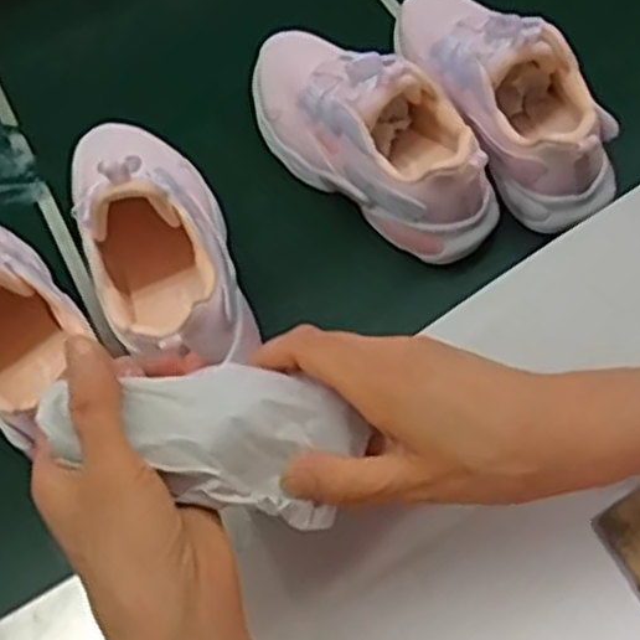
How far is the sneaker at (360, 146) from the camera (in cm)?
59.7
